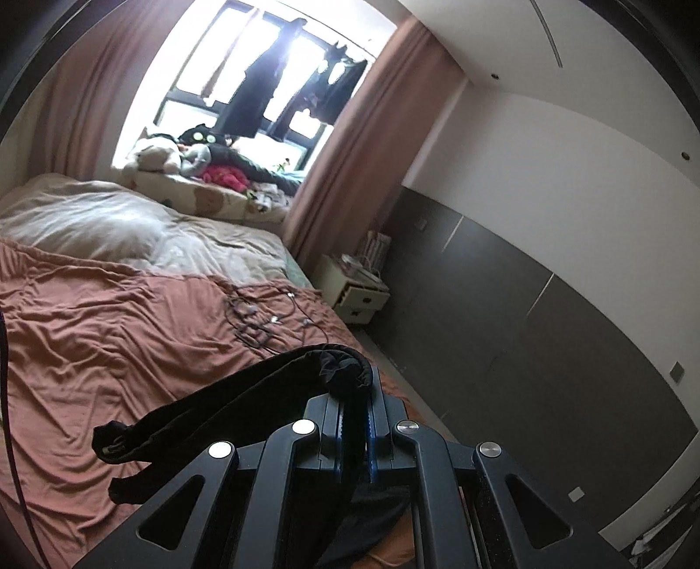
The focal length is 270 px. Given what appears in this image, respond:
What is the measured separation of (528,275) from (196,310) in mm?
1550

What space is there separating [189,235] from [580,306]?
77.66 inches

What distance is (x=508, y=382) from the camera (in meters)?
1.283

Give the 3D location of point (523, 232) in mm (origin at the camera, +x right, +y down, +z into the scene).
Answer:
(980, -398, 1286)

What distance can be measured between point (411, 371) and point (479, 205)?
45.59 inches

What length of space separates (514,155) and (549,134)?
0.317 metres

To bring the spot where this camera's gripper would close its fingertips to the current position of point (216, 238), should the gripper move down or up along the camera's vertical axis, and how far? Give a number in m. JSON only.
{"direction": "up", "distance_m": 0.340}

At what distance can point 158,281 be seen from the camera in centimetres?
71.6

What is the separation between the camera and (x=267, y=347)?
750 millimetres

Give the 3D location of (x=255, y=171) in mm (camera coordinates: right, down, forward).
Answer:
(-630, -847, 1522)

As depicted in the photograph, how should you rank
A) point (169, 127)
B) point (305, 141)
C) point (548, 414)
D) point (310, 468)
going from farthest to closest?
point (305, 141) > point (169, 127) > point (548, 414) > point (310, 468)

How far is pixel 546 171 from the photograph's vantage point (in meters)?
1.162

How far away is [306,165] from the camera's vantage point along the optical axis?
224.4 cm

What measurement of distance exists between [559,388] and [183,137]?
2885 mm

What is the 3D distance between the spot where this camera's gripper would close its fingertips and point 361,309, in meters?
1.654

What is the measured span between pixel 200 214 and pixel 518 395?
205.7cm

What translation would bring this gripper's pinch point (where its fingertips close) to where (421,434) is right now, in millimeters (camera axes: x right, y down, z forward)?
(21, 6, -57)

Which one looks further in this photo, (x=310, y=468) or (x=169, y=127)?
(x=169, y=127)

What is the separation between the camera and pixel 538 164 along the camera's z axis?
119.6cm

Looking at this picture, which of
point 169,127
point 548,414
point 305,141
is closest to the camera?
point 548,414

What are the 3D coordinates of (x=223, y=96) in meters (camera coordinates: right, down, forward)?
(-0.958, -1.529, 1.390)

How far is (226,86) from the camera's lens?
1329 mm

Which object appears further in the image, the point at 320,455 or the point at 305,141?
the point at 305,141

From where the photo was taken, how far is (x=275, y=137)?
1.655m

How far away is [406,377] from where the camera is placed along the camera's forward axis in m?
1.725

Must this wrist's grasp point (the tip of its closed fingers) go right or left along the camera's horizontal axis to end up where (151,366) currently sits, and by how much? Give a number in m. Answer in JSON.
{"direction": "left", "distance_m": 0.461}
